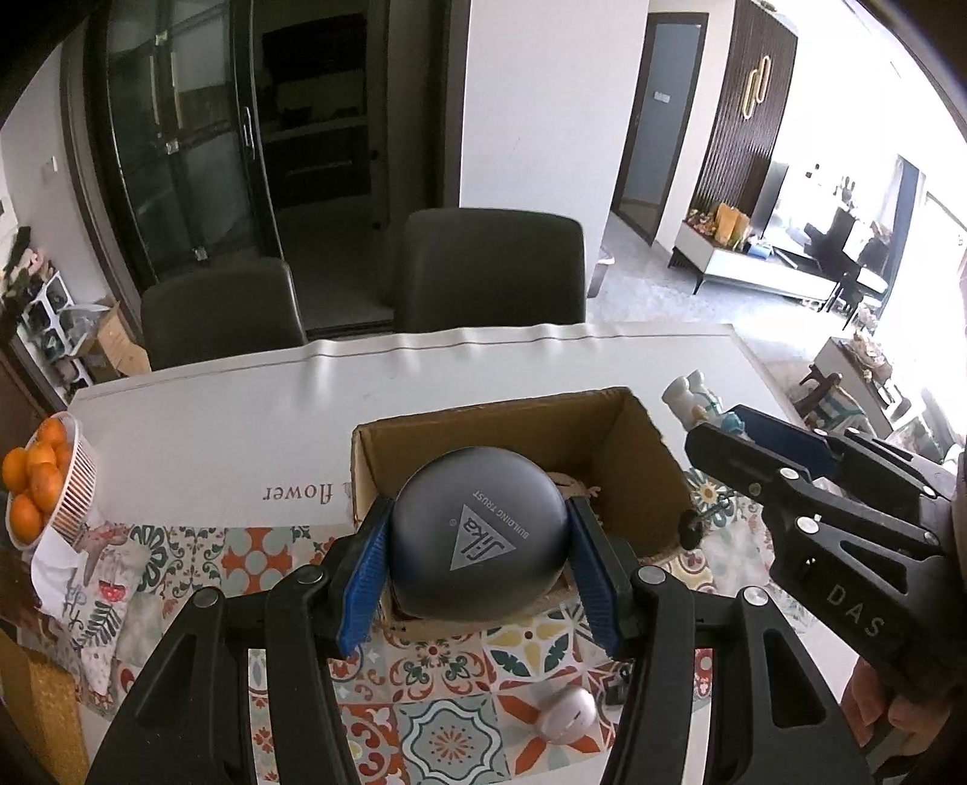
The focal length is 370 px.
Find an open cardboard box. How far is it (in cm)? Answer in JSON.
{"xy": [641, 435], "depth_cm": 30.4}
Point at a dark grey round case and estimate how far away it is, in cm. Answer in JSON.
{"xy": [481, 532], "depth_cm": 9.9}
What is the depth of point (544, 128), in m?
0.992
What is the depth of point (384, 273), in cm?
164.8
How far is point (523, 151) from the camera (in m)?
1.056
